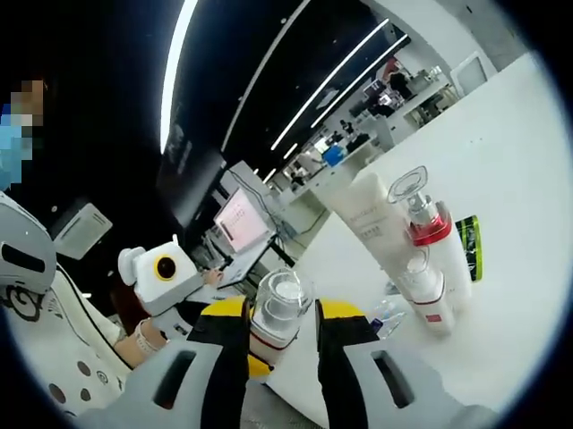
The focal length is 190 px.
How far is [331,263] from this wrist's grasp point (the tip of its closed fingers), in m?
0.39

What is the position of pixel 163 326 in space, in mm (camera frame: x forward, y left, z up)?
(131, 116, -108)

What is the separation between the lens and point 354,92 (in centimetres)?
404.8

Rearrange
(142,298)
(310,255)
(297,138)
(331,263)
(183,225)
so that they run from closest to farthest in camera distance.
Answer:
(142,298), (331,263), (310,255), (183,225), (297,138)

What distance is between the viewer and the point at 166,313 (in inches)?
5.84

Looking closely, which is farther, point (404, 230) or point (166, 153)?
point (166, 153)

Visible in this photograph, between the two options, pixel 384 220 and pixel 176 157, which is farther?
pixel 176 157

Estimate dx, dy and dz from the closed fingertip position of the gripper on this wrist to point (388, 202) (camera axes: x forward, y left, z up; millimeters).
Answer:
(9, -73, 66)

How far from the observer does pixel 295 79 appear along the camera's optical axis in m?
3.23

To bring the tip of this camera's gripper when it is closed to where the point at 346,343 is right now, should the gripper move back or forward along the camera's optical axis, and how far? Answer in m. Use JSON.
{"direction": "back", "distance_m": 0.070}

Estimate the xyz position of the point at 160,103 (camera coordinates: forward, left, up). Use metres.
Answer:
(1.500, 1.367, 1.246)

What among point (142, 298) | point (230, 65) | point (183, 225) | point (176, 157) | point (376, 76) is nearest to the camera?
point (142, 298)

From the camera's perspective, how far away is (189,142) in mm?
647

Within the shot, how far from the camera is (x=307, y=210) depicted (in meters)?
4.02

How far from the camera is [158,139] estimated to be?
204.3cm

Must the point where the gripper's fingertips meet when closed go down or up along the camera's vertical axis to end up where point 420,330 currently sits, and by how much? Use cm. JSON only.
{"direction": "down", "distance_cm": 8.2}

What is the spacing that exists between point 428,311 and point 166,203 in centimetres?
122.1

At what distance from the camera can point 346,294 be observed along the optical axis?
334 mm

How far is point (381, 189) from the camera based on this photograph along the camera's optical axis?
136mm

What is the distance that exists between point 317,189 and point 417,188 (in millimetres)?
3047

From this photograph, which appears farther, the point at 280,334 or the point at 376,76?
the point at 376,76

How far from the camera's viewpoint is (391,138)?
163.1cm

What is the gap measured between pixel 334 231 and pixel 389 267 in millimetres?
513

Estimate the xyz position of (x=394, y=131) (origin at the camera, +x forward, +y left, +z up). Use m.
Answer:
(1.748, -1.263, 0.954)

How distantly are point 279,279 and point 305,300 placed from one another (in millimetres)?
19

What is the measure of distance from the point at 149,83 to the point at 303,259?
2.26 meters

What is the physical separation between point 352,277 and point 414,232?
26.8cm
